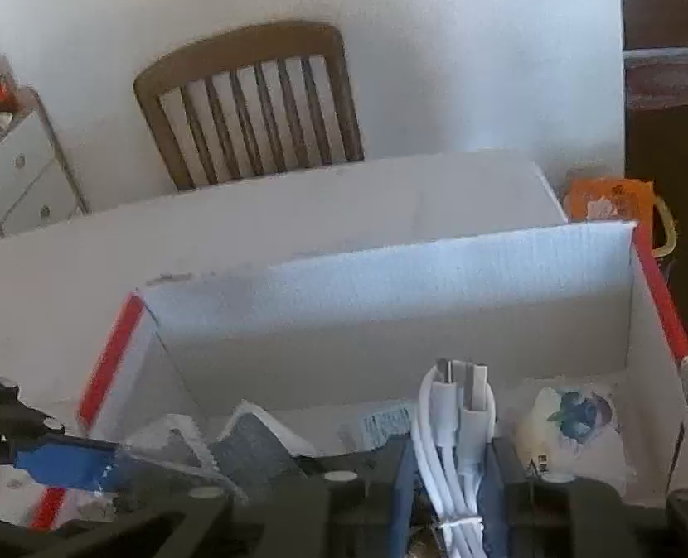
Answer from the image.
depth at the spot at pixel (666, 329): 0.231 m.
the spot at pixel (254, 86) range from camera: 1.253 m.
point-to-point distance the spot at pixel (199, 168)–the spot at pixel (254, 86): 0.226 m.
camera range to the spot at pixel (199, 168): 1.351 m.
